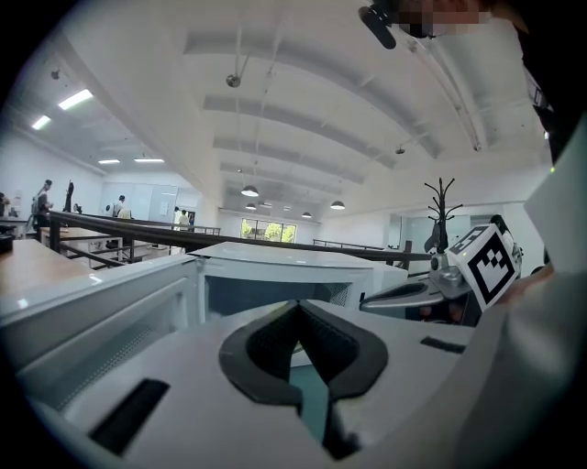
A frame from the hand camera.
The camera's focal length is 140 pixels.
| measured depth of the spot at column 402, row 273 | 10 inches. |
| Euclidean distance the spot at column 206, row 298 to the spot at column 324, row 111 | 144 inches. |
| measured depth of the spot at column 326, row 216 | 236 inches. |
| camera depth of the spot at column 272, row 320 | 3 inches. |
| the spot at column 324, row 111 depth (from camera) | 95 inches. |
